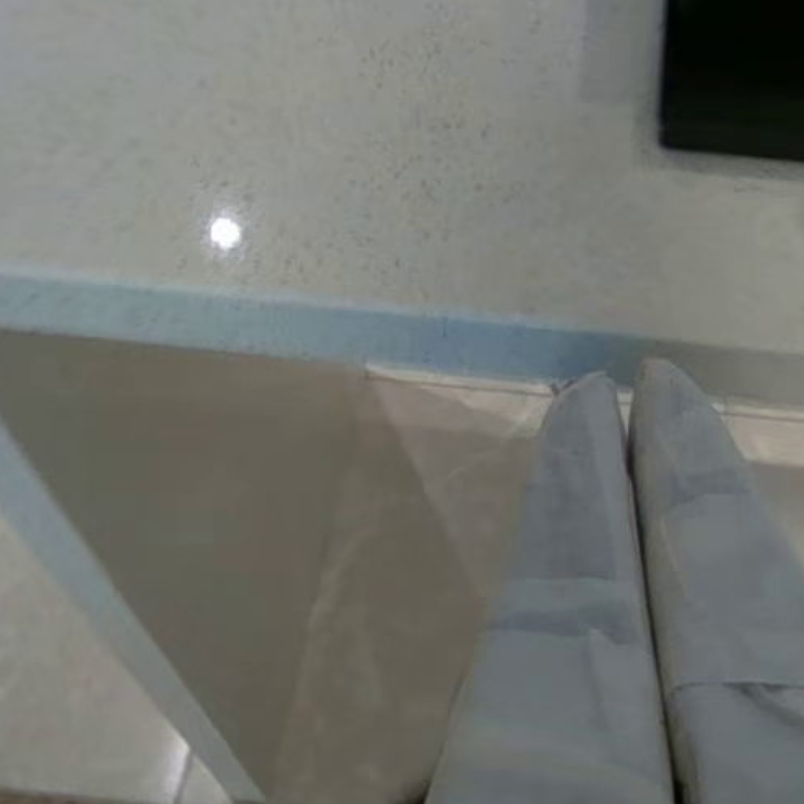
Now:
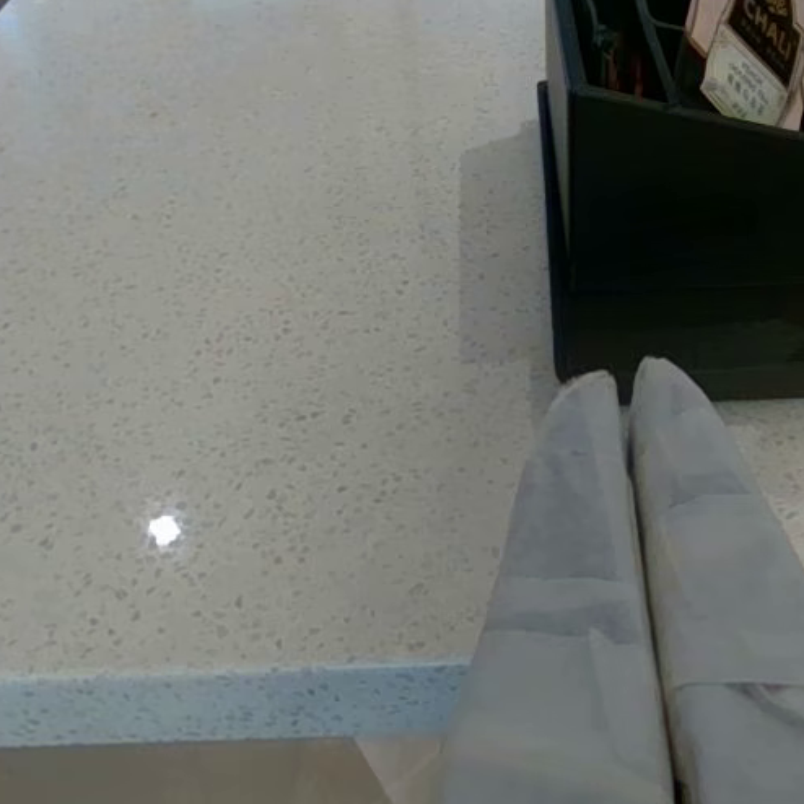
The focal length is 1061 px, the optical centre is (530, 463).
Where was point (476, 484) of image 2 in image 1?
[582, 199]
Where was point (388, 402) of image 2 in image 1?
[518, 124]
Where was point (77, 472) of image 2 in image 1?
[270, 147]
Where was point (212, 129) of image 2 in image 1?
out of view
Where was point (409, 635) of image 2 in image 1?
[523, 303]
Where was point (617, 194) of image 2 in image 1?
out of view
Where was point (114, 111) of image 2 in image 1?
out of view
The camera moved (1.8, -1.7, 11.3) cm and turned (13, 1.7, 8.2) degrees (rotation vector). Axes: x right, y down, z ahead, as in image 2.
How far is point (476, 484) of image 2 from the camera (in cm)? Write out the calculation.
In image 1: (582, 199)
Lens distortion: small
Corrected for the turn = (582, 199) rotated by (-13, -1.7, -8.2) degrees = (529, 442)
Shift in x = 529 − 476 = 53 px
Pixels from centre = 529 − 530 = -1 px
Depth = (focal length × move right − pixels from centre × move ahead) ÷ shift = (1061 × 1.8 − (-1) × 11.3) ÷ 53 = (1909.8 − (-11.3)) ÷ 53 = 1921.1 ÷ 53 = 36.2 cm
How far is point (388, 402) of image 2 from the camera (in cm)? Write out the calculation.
In image 1: (518, 124)
Lens distortion: small
Corrected for the turn = (518, 124) rotated by (-13, -1.7, -8.2) degrees = (458, 381)
Shift in x = 458 − 388 = 70 px
Pixels from centre = 458 − 530 = -72 px
Depth = (focal length × move right − pixels from centre × move ahead) ÷ shift = (1061 × 1.8 − (-72) × 11.3) ÷ 70 = (1909.8 − (-813.6)) ÷ 70 = 2723.4 ÷ 70 = 38.9 cm
